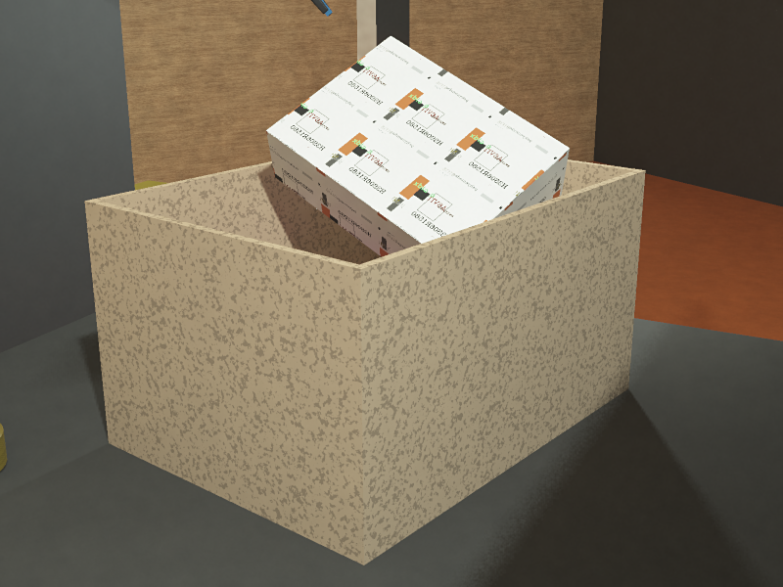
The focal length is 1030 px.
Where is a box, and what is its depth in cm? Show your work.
Location: (411, 153)
Edge pixels: (363, 242), (464, 82)
Apparent size = √((464 − 363)² + (242 − 82)²) = 189 px
Real size ≈ 17.2 cm
Distance from the camera = focal length × real size / apparent size = 1030 × 17.2 / 189 = 93.7 cm
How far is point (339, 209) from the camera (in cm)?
89.2
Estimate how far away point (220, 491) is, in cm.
82.2
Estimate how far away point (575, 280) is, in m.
0.89
